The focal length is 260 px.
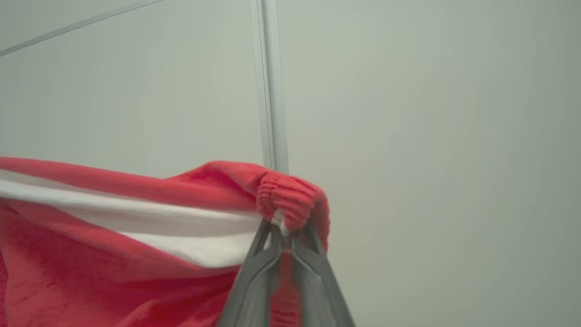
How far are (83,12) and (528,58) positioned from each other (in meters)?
1.15

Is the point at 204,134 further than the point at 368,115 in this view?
Yes

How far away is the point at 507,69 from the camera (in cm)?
51.2

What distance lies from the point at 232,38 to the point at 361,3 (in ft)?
1.01

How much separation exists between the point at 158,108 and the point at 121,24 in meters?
0.28

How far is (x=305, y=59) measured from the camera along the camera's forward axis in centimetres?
61.5

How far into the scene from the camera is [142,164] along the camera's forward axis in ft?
2.41

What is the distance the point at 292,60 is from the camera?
62.4 cm

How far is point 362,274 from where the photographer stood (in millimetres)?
565

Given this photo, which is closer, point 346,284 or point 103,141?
point 346,284

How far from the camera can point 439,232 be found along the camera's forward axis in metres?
0.53

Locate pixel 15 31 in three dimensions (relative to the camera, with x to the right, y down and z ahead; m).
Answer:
(-0.961, -0.466, 0.879)

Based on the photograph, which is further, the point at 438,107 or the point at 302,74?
the point at 302,74

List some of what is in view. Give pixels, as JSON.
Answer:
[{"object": "garment", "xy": [76, 275]}]

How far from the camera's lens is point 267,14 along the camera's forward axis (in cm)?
64.2

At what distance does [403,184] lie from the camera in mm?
554

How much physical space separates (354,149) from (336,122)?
0.239 feet

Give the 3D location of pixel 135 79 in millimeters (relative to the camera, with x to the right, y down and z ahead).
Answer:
(-440, -239, 748)
